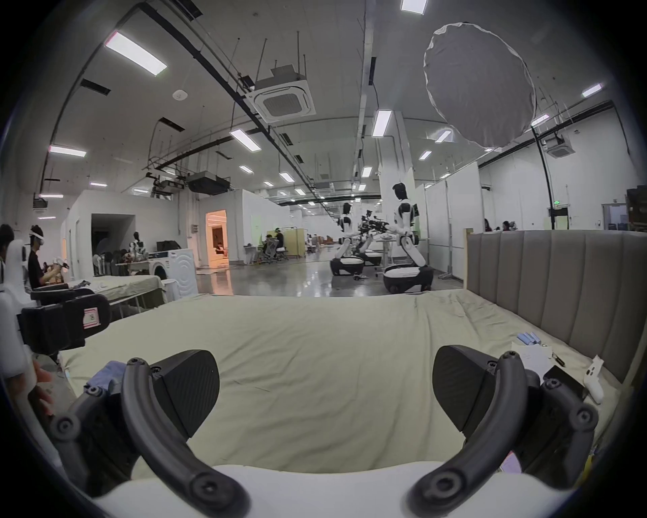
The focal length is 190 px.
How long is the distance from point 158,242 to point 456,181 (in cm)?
886.3

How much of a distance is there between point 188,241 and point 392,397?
8693mm

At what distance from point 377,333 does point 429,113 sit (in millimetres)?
7903

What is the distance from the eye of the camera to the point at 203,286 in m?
4.166

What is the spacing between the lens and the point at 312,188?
28.728 ft

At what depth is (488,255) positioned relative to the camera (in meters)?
0.747

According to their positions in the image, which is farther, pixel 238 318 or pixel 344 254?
pixel 344 254

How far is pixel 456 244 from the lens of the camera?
278.3 centimetres

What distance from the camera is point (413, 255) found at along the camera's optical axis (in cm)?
254.1

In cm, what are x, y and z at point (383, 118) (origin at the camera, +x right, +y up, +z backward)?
(135.4, 315.9, -343.2)

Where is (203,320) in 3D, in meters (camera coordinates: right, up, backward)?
(-0.586, -0.299, -0.785)

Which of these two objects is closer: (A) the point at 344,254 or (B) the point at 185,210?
(A) the point at 344,254

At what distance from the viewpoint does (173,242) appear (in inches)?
103.30

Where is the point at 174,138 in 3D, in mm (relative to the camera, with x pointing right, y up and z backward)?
(-5767, 4650, -4914)

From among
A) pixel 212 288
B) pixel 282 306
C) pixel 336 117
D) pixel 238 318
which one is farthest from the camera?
pixel 336 117

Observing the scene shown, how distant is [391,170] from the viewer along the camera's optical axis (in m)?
5.803

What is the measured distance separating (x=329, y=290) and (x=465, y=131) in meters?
2.919

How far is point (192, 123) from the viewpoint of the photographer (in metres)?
4.456

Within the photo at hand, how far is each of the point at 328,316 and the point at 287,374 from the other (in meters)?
0.427

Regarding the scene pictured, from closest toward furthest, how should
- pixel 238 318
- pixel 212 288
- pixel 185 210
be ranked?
pixel 238 318 → pixel 212 288 → pixel 185 210

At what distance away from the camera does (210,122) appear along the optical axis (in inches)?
184.46

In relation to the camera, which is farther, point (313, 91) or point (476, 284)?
point (313, 91)

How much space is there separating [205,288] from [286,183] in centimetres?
634.8
